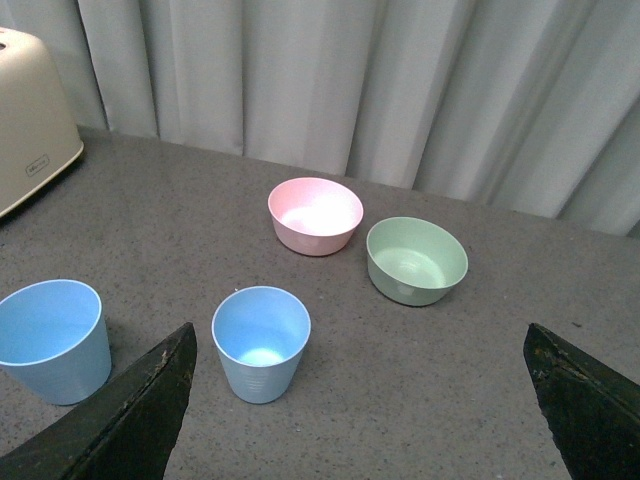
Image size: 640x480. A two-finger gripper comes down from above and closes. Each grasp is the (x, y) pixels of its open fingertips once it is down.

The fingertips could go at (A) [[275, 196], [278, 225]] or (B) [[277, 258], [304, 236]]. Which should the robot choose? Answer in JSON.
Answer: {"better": "B", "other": "slips"}

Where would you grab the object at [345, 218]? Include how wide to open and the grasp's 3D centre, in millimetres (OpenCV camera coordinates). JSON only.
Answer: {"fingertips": [[259, 200], [295, 220]], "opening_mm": 62, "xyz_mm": [-57, -45, 520]}

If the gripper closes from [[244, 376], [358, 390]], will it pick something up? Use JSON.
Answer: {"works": false, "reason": "finger_hits_object"}

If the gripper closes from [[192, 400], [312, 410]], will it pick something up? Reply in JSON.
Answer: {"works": false, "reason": "slips"}

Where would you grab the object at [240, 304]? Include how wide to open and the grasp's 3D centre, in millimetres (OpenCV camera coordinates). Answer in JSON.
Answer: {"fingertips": [[204, 340], [315, 343]], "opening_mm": 90, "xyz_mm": [-49, 79, 325]}

